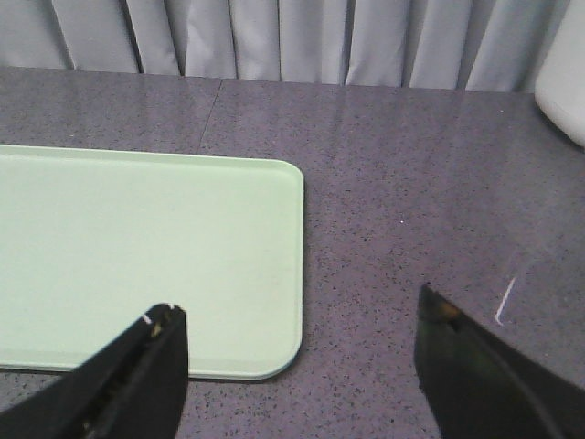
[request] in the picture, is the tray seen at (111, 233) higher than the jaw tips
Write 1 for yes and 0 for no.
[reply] 1
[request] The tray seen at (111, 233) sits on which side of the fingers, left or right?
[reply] Left
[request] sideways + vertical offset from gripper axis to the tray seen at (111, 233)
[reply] 168 mm left and 95 mm down
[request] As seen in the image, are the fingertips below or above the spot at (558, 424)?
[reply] Above
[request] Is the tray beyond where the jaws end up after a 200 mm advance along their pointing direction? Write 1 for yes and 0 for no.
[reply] 1
